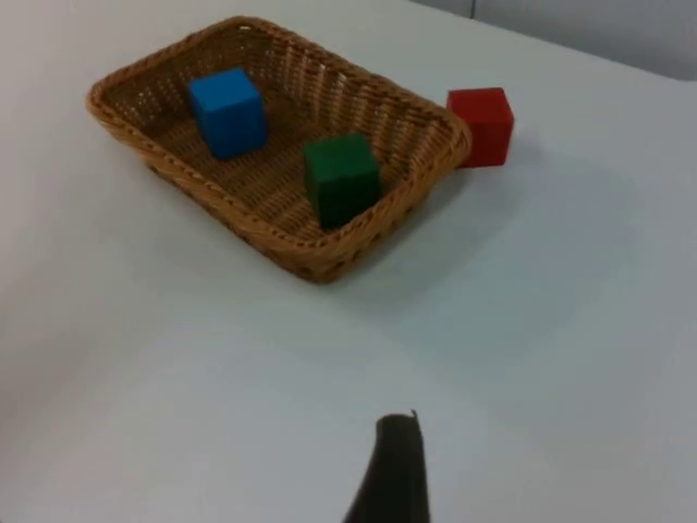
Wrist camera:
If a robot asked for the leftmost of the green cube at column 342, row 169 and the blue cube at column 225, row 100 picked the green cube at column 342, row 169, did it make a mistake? yes
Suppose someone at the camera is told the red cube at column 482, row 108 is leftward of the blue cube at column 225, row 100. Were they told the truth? no
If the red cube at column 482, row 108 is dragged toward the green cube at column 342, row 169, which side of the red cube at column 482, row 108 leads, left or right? left
